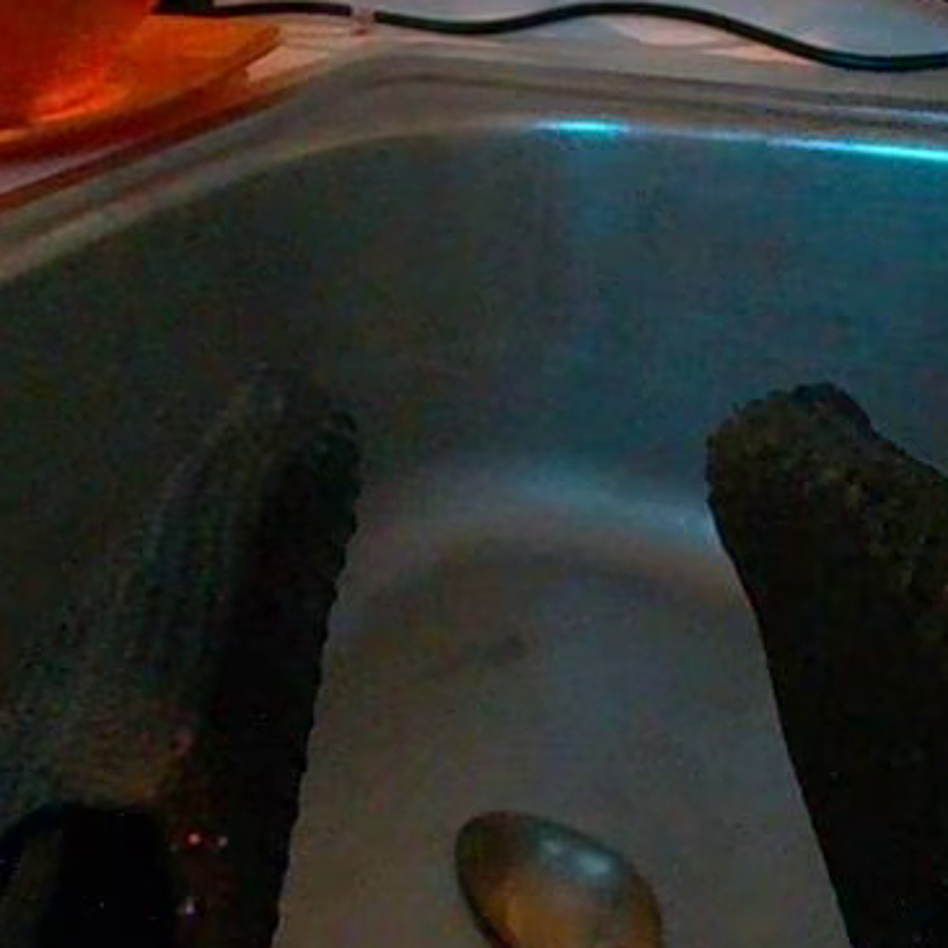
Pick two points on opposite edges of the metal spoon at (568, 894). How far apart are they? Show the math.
Physical size ≈ 5.4 cm
Endpoints: (462, 894), (654, 894)
Apparent size = 654 - 462 = 192 px
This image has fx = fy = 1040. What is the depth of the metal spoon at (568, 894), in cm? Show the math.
Distance from the camera = focal length × physical size / apparent size = 1040 × 5.4 / 192 = 29.2 cm
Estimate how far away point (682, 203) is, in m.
0.351
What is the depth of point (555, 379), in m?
0.384
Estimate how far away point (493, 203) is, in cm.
36.4
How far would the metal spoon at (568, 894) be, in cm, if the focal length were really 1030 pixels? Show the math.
Distance from the camera = focal length × physical size / apparent size = 1030 × 5.4 / 192 = 29.0 cm
